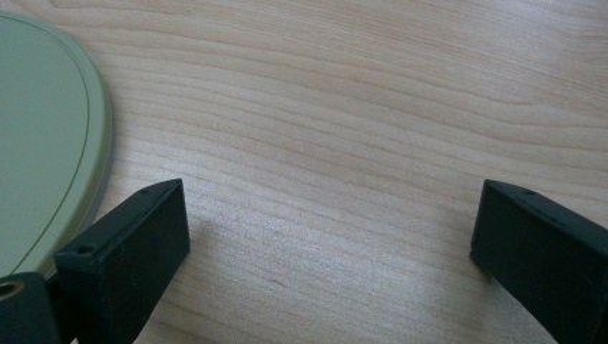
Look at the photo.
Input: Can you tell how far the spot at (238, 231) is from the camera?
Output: 98mm
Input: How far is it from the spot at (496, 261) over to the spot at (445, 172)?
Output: 39mm
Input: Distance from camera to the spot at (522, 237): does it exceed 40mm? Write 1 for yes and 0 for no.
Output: 1
